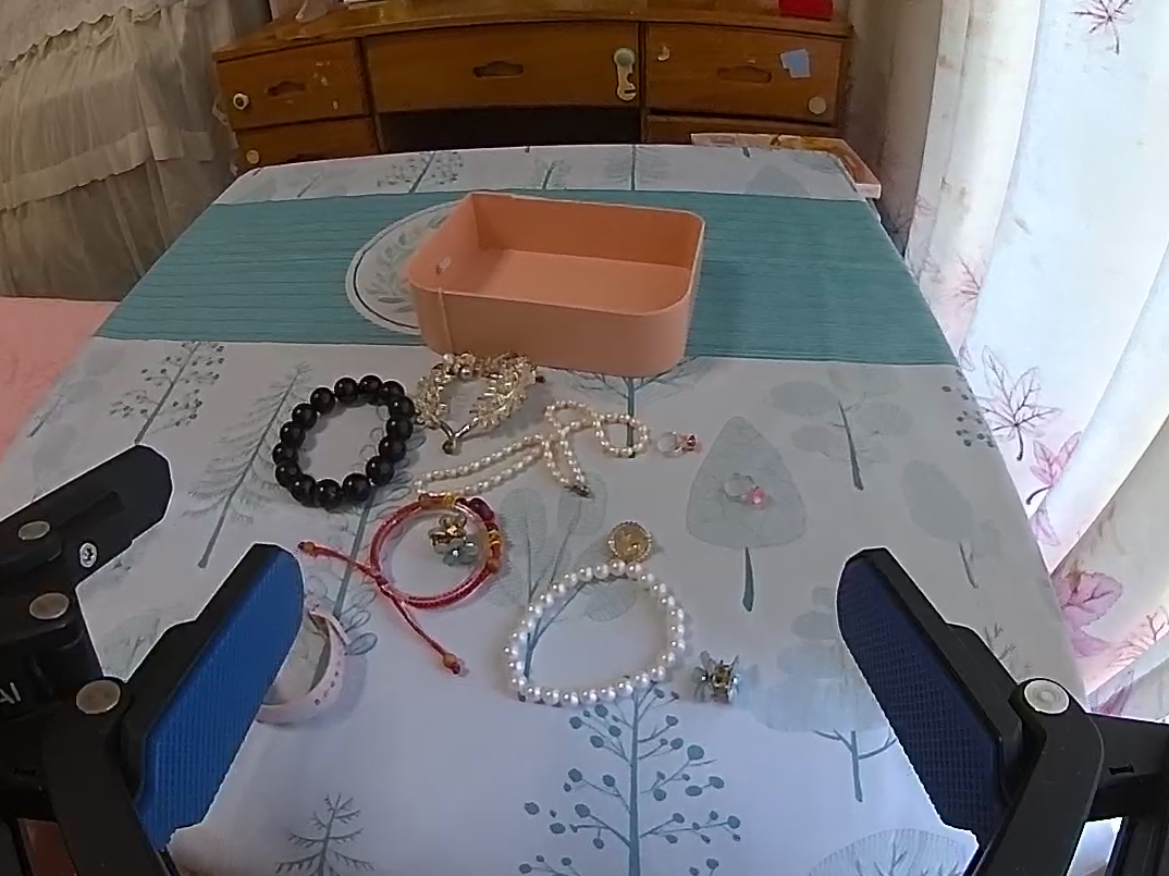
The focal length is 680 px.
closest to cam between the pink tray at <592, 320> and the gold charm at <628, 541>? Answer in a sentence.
Of the gold charm at <628, 541> and the pink tray at <592, 320>, the one nearer the lens is the gold charm.
